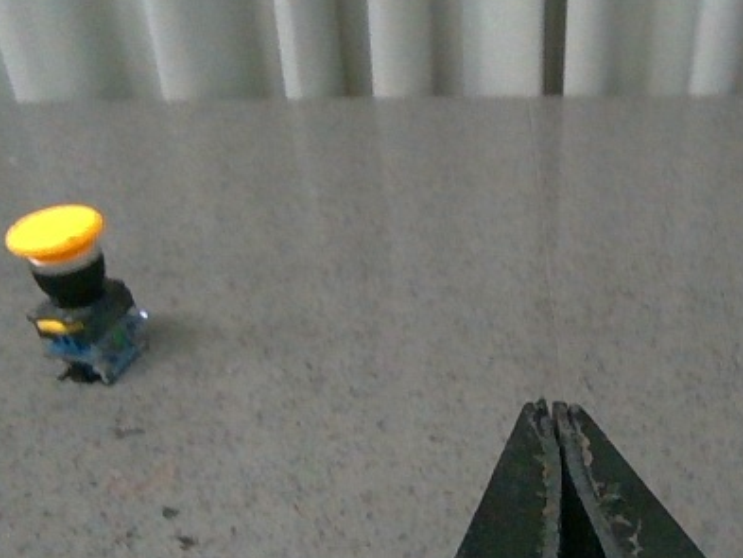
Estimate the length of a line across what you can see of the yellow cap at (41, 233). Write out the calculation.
Actual size ≈ 3.9 cm
Edge pixels: (6, 233), (99, 233)
Size in pixels = 99 − 6 = 93 px
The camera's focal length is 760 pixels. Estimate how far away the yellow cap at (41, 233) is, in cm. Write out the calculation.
Depth = focal length × actual size ÷ size in pixels = 760 × 3.9 ÷ 93 = 31.9 cm
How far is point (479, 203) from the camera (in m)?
0.508
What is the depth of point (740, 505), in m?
0.281
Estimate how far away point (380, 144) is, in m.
0.601
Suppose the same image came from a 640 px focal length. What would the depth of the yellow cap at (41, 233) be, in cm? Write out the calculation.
Depth = focal length × actual size ÷ size in pixels = 640 × 3.9 ÷ 93 = 26.8 cm
